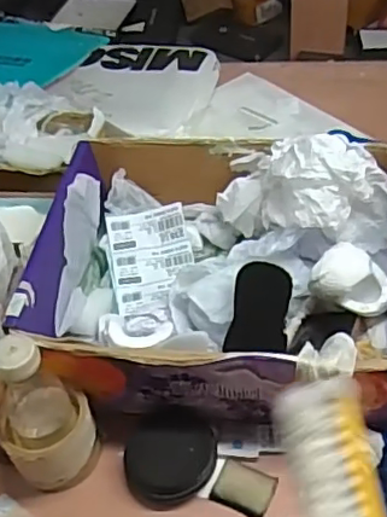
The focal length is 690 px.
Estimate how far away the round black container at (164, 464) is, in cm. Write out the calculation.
Edge pixels: (169, 407), (169, 508)
Physical size ≈ 10.4 cm
Size in the image = 508 - 407 = 101 px
Depth = focal length × physical size / size in the image = 690 × 10.4 / 101 = 71.0 cm
